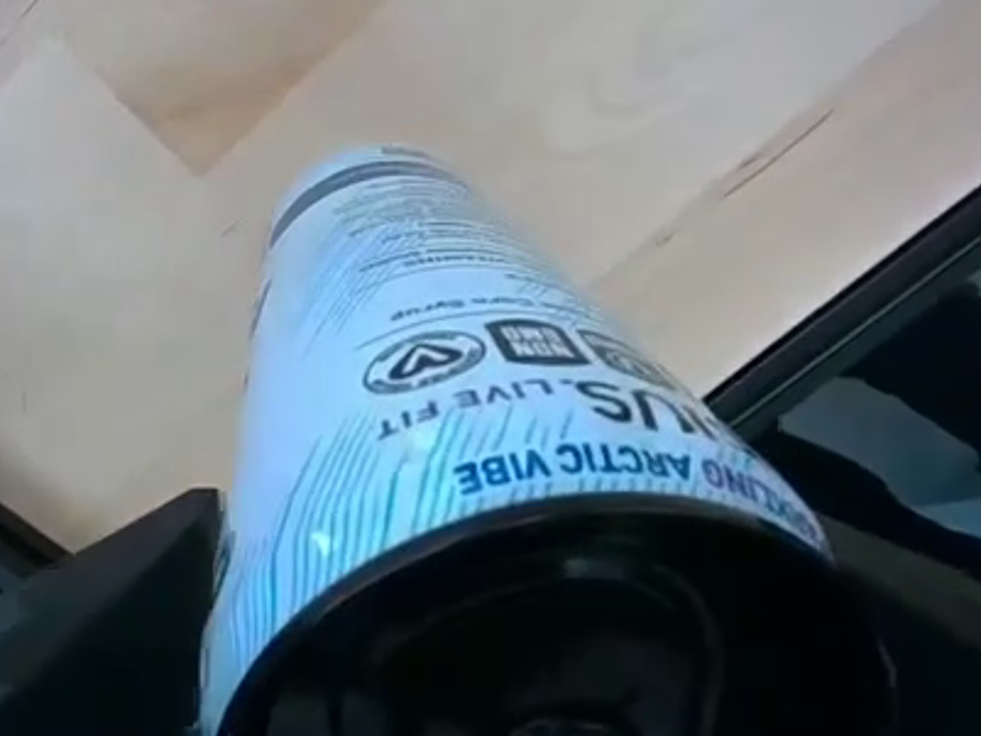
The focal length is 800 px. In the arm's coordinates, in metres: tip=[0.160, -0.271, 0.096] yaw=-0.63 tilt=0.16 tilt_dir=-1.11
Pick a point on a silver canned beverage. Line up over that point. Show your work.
Silver canned beverage: pixel (473, 436)
Spot straight below the gripper: (467, 528)
Error right in the picture ≈ -0.007 m
Error up in the picture ≈ 0.031 m
Picture right, in the arm's axes = (cos(yaw), sin(yaw)) = (cos(-0.63), sin(-0.63)) = (0.808, -0.589)
Picture up, in the arm's axes = (-sin(yaw), cos(yaw)) = (0.589, 0.808)
Move = error right × picture right + error up × picture up = -0.007 × (0.808, -0.589) + 0.031 × (0.589, 0.808) = (0.013, 0.029) m
Goal = tip + move = (0.160, -0.271) + (0.013, 0.029) = (0.173, -0.242) m
Length of the move = √(0.013² + 0.029²) = 0.032 m
Lined up to begin with (within 0.02 m)? 0.032 ≥ 0.02, so no
